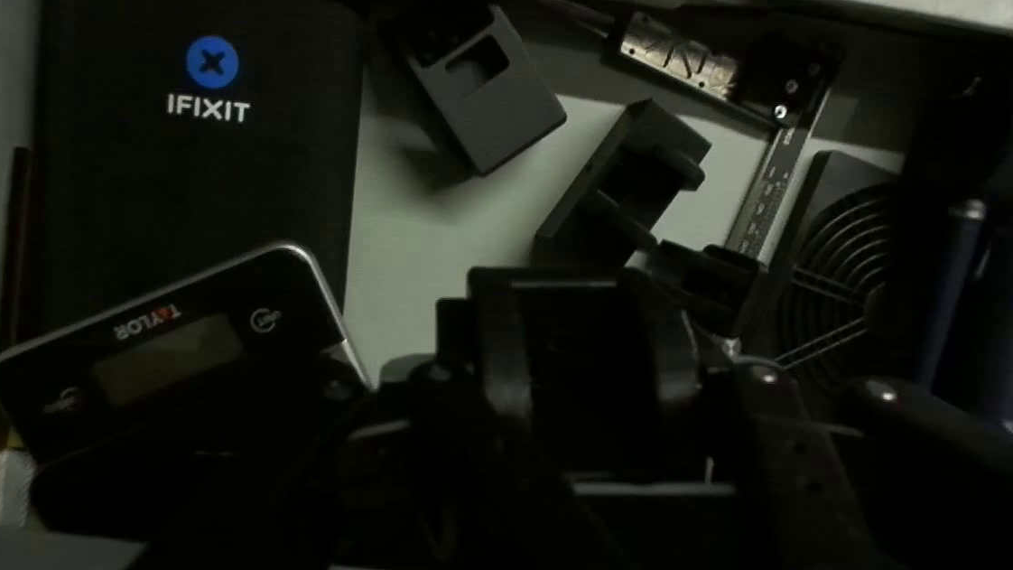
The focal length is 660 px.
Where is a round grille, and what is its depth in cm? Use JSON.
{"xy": [841, 281], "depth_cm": 32.9}
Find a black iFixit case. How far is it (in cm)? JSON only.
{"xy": [205, 191], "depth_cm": 28.9}
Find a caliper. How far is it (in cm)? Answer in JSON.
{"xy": [769, 191], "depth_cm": 32.7}
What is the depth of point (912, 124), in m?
0.324
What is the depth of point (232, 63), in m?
0.283
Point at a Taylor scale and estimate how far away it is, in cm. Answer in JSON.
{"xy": [169, 353], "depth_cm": 28.7}
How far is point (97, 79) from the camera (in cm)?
28.0
